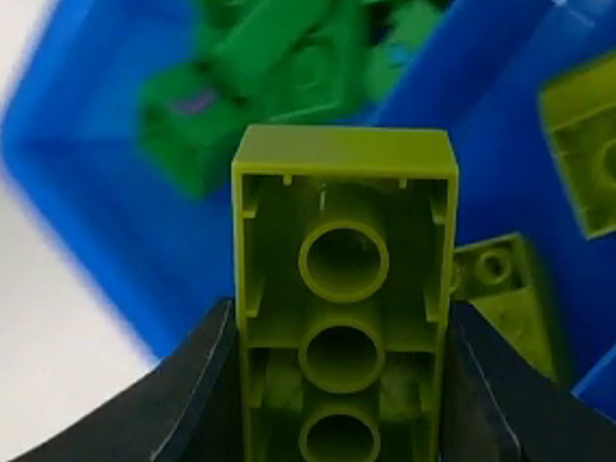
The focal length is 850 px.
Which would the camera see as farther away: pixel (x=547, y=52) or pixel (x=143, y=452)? pixel (x=547, y=52)
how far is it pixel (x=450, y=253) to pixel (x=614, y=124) approx. 119mm
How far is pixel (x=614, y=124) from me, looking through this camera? approx. 219mm
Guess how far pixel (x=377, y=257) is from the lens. approx. 127mm
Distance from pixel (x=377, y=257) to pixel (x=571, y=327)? approx. 143mm
